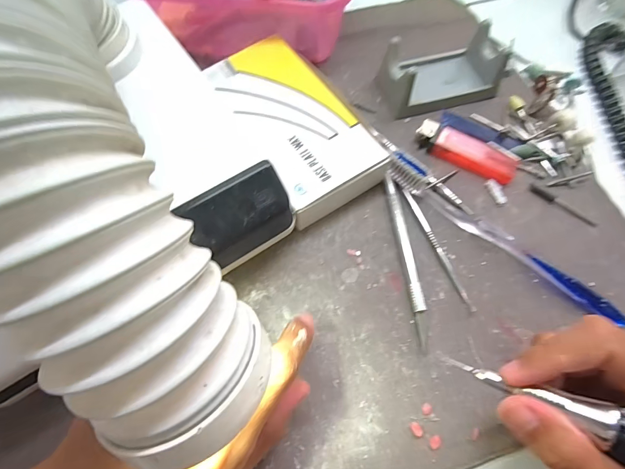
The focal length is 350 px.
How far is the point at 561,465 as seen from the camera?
0.141 m

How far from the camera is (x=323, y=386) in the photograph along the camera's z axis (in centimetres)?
21.2

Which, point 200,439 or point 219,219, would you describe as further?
point 219,219

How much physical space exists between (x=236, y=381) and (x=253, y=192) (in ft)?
0.363

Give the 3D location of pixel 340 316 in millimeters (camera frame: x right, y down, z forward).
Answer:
(18, 54, 229)

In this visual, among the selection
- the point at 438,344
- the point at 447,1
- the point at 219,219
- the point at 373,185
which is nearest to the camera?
the point at 219,219

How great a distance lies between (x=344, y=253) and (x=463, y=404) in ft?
0.387

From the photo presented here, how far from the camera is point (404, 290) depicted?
235mm

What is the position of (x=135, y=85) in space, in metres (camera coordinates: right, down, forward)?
(-0.109, -0.092, 0.215)

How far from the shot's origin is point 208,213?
0.619 ft

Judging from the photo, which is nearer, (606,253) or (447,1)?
(606,253)

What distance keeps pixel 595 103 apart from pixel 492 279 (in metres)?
0.206

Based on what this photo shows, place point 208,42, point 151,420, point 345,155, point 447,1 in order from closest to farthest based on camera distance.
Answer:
point 151,420 → point 345,155 → point 208,42 → point 447,1

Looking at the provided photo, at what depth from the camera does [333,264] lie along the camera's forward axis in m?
0.244

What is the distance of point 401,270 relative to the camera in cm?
23.9

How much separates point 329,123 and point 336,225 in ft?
0.246

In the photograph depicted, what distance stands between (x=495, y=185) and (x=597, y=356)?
153mm

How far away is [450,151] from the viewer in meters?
0.276

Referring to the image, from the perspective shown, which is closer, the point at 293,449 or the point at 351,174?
the point at 293,449

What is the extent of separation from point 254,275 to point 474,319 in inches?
5.88

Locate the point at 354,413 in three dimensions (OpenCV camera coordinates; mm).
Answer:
(25, 106, 206)

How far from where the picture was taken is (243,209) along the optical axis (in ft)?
0.644

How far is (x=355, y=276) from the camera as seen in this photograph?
24.0 cm
